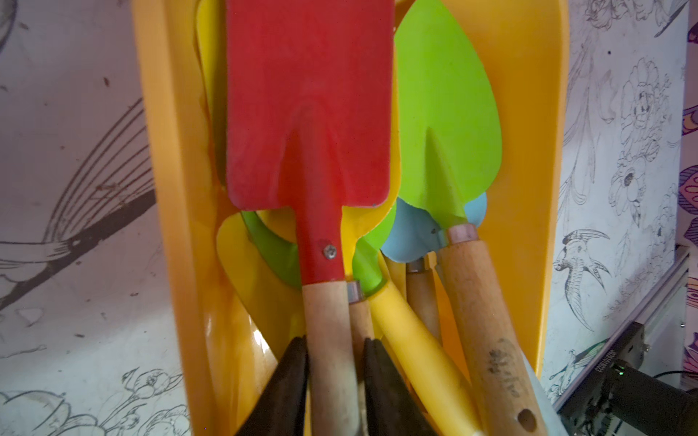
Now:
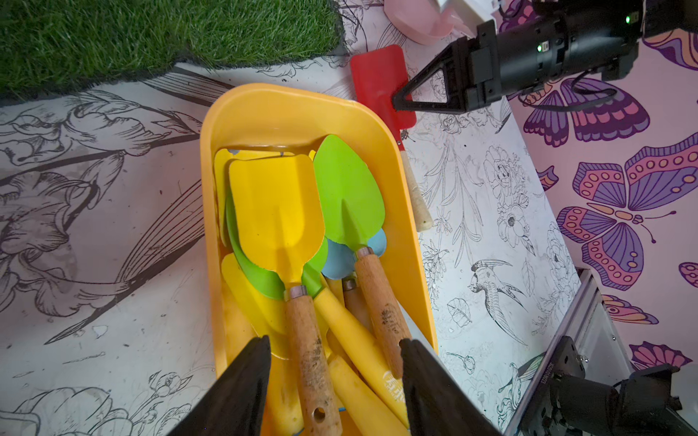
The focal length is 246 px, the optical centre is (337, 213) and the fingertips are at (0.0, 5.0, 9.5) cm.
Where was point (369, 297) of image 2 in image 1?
[466, 316]
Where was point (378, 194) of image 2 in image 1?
[494, 126]
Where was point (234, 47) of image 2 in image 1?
out of view
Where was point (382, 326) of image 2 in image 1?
[487, 375]
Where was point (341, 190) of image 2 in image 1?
[430, 112]
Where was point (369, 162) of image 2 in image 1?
[486, 62]
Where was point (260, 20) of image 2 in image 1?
out of view
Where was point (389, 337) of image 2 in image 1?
[499, 398]
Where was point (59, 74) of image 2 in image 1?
out of view
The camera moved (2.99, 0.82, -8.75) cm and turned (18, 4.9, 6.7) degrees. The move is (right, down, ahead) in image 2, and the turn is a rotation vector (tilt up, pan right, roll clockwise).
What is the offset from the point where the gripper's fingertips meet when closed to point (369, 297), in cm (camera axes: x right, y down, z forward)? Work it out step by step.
Same point in image 1: (466, 316)
Lens distortion: small
Corrected for the turn = (466, 316) rotated by (-18, -4.9, -6.7) degrees = (480, 397)
Parallax in x = 480 - 369 = 111 px
Pixels from centre = 480 - 337 = 143 px
Depth = (focal length * move right - pixels from centre * move ahead) / parallax = (246 * 2.99 - 143 * (-8.75)) / 111 = (735.54 - (-1251.25)) / 111 = 1986.79 / 111 = 17.9 cm
Right of the camera: about 2.3 cm
Down from the camera: about 5.7 cm
Offset = (right, down, depth) - fingertips = (2.3, 5.7, 17.9) - (0.0, 5.0, 9.5) = (2.3, 0.7, 8.4) cm
Between the fingers? no
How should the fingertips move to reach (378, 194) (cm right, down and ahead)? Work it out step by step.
Same point in image 1: (494, 126)
Lens distortion: small
Corrected for the turn = (494, 126) rotated by (-18, -4.9, -6.7) degrees = (451, 194)
Parallax in x = 451 - 378 = 73 px
Pixels from centre = 451 - 337 = 114 px
Depth = (focal length * move right - pixels from centre * move ahead) / parallax = (246 * 2.99 - 114 * (-8.75)) / 73 = (735.54 - (-997.5)) / 73 = 1733.04 / 73 = 23.7 cm
Right of the camera = (x - centre x) * depth / focal length = (378 - 337) * 23.7 / 246 = 3.9 cm
Down from the camera = (y - centre y) * depth / focal length = (194 - 213) * 23.7 / 246 = -1.8 cm
Offset = (right, down, depth) - fingertips = (3.9, -1.8, 23.7) - (0.0, 5.0, 9.5) = (3.9, -6.8, 14.2) cm
Between the fingers? no
